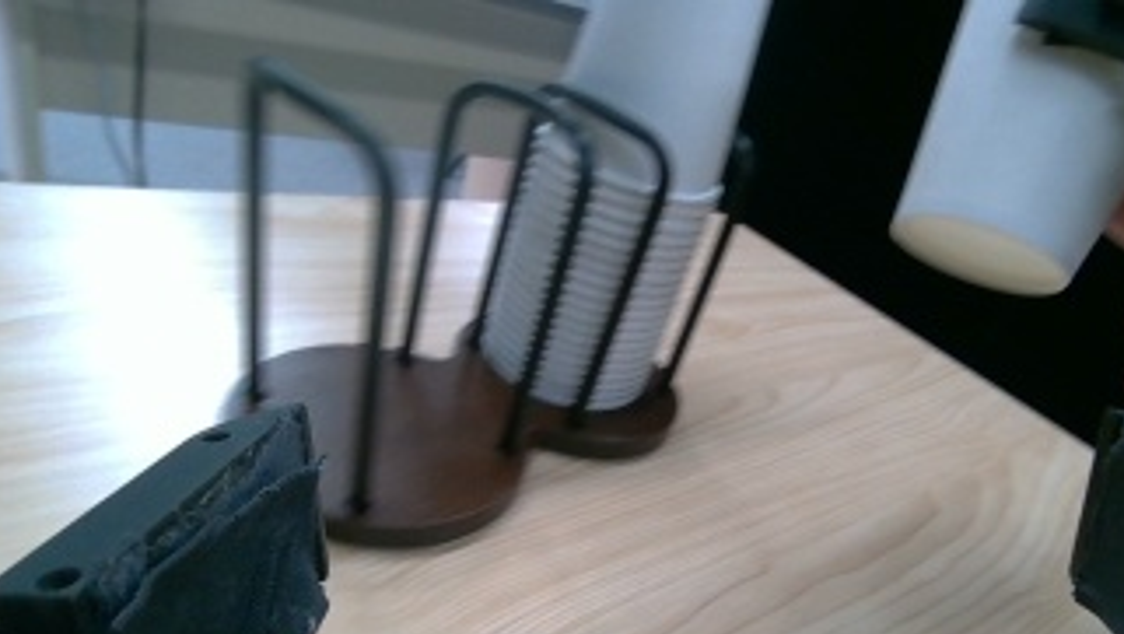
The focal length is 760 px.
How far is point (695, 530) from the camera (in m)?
0.301
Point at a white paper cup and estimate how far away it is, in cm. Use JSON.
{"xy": [1048, 120], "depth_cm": 20.1}
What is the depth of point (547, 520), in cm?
27.9
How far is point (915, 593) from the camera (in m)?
0.312
